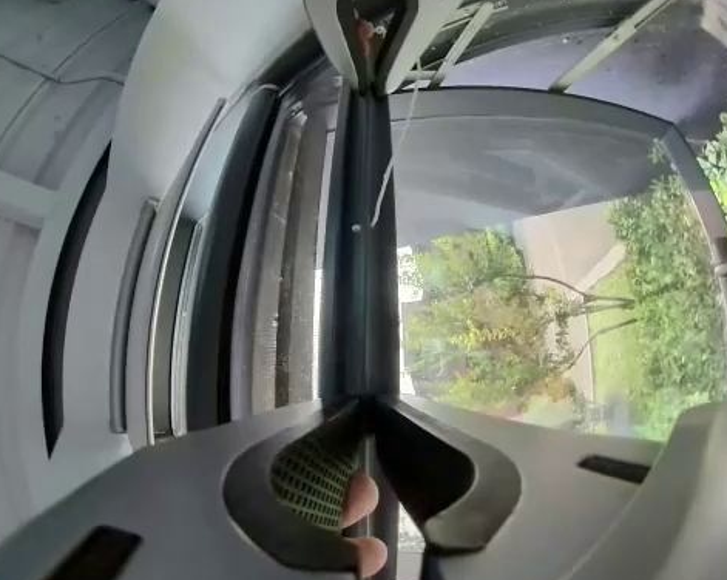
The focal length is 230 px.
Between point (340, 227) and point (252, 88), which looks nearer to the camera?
point (340, 227)

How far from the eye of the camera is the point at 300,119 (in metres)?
0.32

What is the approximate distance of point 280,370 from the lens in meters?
0.24

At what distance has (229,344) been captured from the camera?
0.21 metres

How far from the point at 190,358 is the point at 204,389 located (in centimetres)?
3.3

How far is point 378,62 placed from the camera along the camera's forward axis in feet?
0.43

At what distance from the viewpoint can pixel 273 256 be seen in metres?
0.26

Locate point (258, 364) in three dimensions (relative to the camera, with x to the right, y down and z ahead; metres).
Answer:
(-0.106, 0.076, 0.221)

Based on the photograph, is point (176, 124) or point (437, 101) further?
point (176, 124)

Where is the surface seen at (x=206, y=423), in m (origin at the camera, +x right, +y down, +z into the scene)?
(-0.150, 0.128, 0.184)

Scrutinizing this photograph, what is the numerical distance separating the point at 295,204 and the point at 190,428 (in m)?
0.28

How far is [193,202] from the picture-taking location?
633 mm

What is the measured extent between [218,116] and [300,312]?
0.38 meters

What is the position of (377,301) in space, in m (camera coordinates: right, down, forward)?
(0.007, 0.006, 0.122)

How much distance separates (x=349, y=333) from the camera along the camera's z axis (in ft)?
0.39

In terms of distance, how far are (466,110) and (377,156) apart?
1.071 feet

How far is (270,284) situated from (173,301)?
2.288ft

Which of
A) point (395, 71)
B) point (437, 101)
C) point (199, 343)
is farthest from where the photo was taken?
point (437, 101)

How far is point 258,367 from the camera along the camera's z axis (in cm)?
22.0

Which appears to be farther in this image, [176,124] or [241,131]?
[176,124]

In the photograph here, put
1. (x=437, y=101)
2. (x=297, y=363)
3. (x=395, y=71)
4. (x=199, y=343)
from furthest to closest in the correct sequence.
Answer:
(x=437, y=101)
(x=297, y=363)
(x=199, y=343)
(x=395, y=71)

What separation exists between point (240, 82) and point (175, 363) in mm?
788

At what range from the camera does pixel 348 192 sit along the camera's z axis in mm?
135
